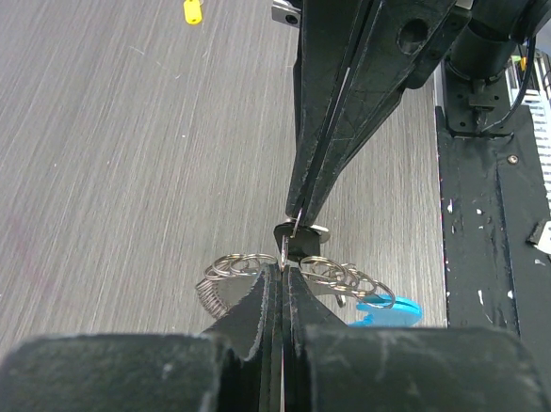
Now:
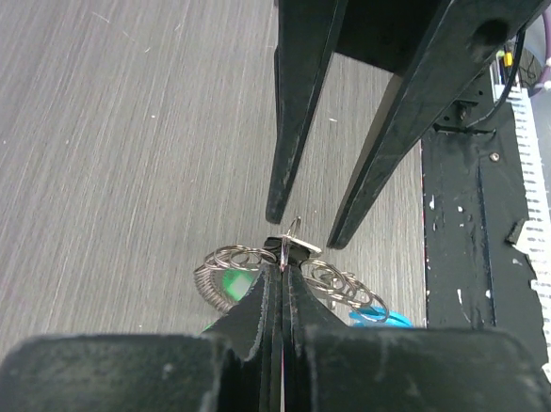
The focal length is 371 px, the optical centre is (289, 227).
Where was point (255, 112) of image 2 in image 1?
[277, 127]
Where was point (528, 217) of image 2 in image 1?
[550, 218]
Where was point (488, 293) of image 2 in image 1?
[510, 294]
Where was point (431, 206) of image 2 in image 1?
[449, 210]
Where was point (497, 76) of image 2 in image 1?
[514, 81]
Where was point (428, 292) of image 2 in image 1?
[448, 293]
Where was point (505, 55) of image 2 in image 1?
[521, 59]
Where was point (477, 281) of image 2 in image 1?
[498, 282]
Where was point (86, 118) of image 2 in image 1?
[124, 141]
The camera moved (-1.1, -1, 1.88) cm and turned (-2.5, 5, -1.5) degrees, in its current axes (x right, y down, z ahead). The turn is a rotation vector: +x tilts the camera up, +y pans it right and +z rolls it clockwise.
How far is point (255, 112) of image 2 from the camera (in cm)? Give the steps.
In image 1: (277, 127)
Lens distortion: small
With the camera's turn undone = (277, 127) rotated by (2.5, -5, 1.5) degrees = (247, 108)
Parallax in x = 247 - 255 = -8 px, too small to triangulate
Depth by eye ≈ 40.0 cm
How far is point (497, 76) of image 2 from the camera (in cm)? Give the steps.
In image 1: (514, 81)
Lens distortion: small
With the camera's turn undone = (514, 81) rotated by (2.5, -5, 1.5) degrees = (479, 75)
Parallax in x = 479 - 497 = -18 px
Pixels from centre = 479 - 289 = 190 px
Depth = (focal length × move right - pixels from centre × move ahead) / parallax = (371 × (-1.1) - 190 × 1.88) / (-18) = (-408.1 - 357.2) / (-18) = -765.3 / (-18) = 42.5 cm
